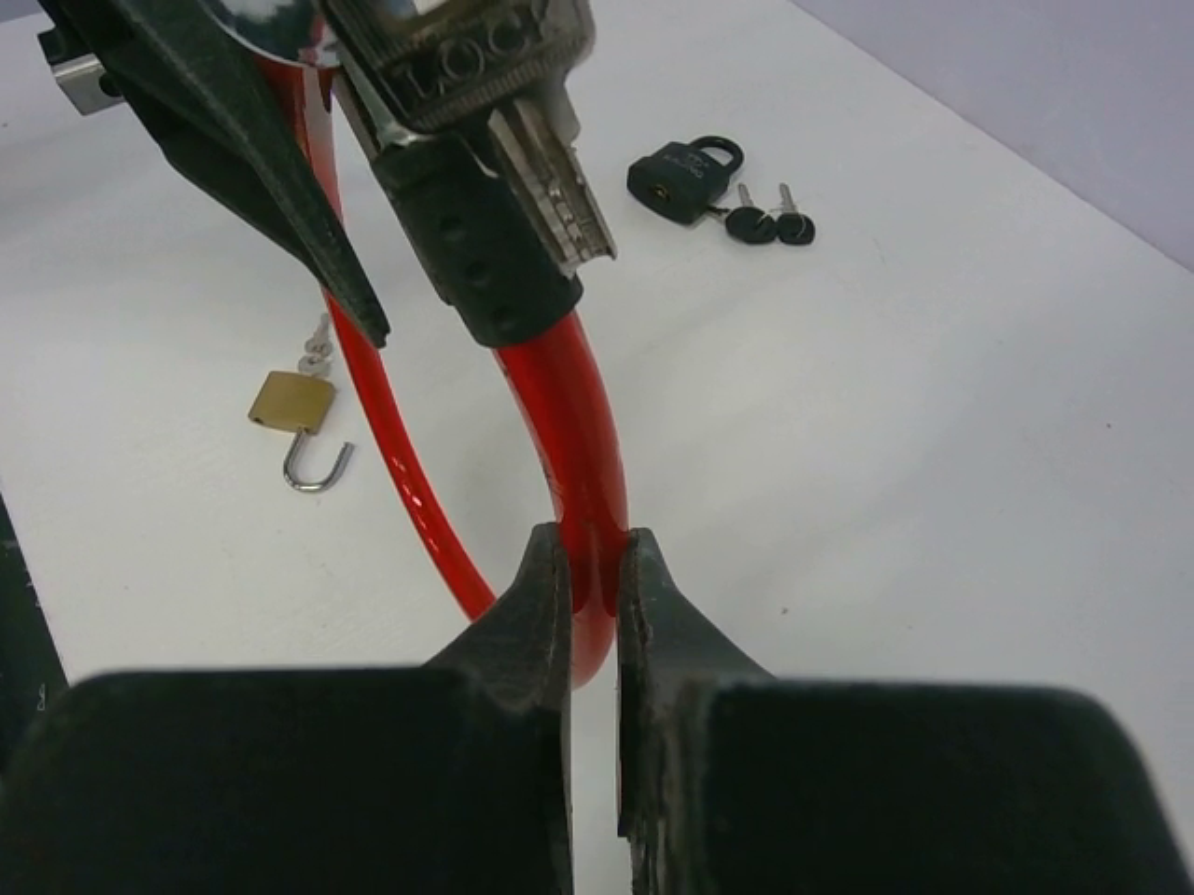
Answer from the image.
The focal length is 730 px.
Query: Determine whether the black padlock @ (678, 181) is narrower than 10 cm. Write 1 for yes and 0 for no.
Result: 1
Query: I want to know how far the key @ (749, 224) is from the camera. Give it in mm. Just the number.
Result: 485
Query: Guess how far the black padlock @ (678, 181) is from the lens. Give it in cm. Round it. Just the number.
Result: 48
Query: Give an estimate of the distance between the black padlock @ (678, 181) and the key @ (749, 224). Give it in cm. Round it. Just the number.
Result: 6
